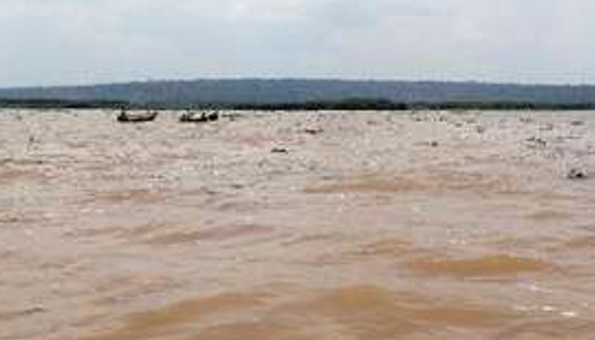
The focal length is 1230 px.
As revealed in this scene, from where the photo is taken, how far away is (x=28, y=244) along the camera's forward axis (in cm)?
1331

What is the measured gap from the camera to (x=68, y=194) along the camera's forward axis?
1965 centimetres

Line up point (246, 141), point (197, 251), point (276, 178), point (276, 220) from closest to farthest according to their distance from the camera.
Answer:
point (197, 251), point (276, 220), point (276, 178), point (246, 141)

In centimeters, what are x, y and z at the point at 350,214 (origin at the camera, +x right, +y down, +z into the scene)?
(69, 58, 1592)

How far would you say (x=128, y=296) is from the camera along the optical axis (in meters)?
10.0

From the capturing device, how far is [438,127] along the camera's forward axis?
62.4 metres

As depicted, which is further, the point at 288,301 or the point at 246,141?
the point at 246,141

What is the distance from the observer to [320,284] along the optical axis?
34.0 ft

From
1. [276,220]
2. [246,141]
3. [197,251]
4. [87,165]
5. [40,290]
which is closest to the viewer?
[40,290]

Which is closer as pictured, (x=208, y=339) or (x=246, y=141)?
(x=208, y=339)

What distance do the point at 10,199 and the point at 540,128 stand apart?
49.5 m

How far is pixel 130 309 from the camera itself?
9417 millimetres

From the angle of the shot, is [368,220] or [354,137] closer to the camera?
[368,220]

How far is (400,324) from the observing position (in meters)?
8.85

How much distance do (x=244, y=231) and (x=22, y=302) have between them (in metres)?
4.66

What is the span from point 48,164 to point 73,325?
19.4m

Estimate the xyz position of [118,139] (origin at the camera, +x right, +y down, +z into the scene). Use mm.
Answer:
(-6442, -1097, 44405)

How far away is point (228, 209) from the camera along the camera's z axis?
1684 centimetres

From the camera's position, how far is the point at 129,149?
36086 millimetres

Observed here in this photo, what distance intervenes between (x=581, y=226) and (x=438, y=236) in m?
2.02

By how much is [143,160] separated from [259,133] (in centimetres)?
2056

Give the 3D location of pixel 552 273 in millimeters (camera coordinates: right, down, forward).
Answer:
(2303, 932, 11094)

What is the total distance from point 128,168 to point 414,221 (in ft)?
41.0
